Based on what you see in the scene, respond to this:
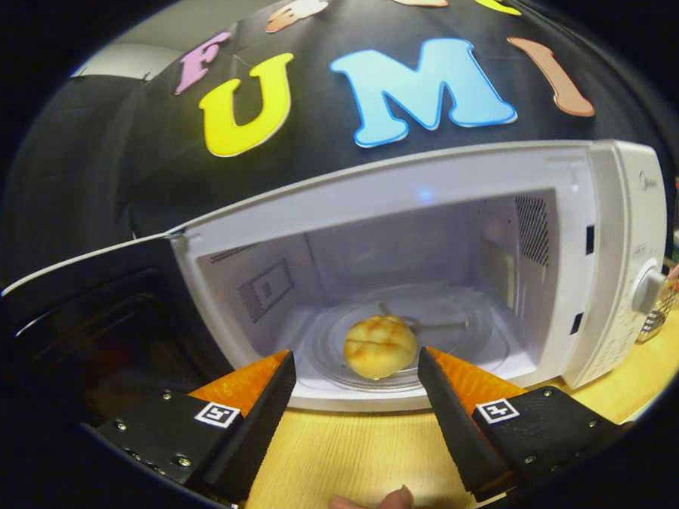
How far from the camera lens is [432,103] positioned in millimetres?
360

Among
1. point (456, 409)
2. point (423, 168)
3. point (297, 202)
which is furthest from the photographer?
point (297, 202)

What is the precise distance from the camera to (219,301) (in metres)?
0.190

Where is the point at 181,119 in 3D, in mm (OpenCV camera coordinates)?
(-508, -486, 536)

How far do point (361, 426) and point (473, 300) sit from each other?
224 millimetres

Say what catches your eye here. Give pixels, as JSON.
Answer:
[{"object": "white microwave", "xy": [621, 225]}, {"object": "glass turntable", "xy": [471, 338]}, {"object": "wire holder", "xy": [660, 316]}, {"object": "wooden table", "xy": [358, 451]}, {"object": "round golden bread bun", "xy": [380, 346]}]

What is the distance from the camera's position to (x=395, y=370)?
188mm

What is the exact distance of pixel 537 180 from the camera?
0.102 meters

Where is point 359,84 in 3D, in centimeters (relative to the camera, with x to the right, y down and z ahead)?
(3.2, -40.4, 39.2)

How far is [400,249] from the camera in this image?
0.431 metres

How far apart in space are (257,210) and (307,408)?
0.717ft

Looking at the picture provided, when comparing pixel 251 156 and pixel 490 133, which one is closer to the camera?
pixel 490 133

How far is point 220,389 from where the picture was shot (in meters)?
0.090

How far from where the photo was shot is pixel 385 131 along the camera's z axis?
40.6cm

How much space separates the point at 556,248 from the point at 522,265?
2.82 inches

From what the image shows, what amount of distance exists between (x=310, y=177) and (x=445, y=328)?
1.293 feet

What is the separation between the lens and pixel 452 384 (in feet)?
0.295

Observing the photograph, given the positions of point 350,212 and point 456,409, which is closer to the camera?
point 456,409
